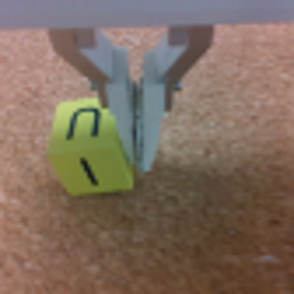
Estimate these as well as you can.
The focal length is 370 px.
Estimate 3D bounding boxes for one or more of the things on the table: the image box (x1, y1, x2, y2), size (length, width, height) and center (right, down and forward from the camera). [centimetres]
- yellow cube: [49, 98, 133, 196]; [3.5, 3.1, 4.2]; [-2.6, 0.2, 18.6] cm

